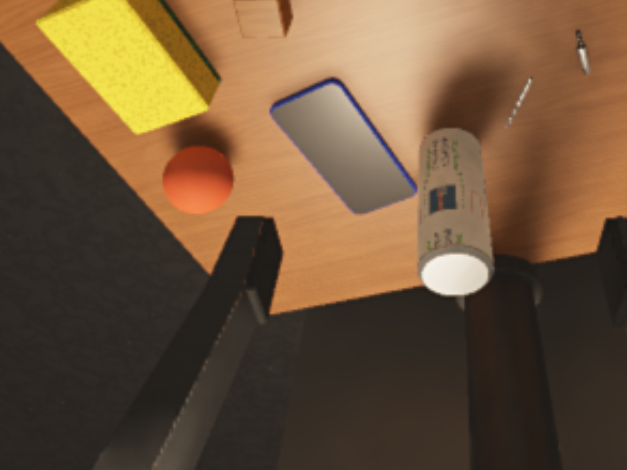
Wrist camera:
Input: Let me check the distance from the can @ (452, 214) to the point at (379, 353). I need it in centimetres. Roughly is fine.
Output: 41 cm
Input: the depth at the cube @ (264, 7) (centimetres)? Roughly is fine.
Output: 38 cm
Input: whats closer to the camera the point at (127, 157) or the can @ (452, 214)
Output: the can @ (452, 214)
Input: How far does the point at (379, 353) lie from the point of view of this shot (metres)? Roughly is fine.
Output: 0.77 m
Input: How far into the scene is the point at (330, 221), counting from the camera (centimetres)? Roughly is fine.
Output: 58 cm
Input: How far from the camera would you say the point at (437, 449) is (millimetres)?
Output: 662 mm
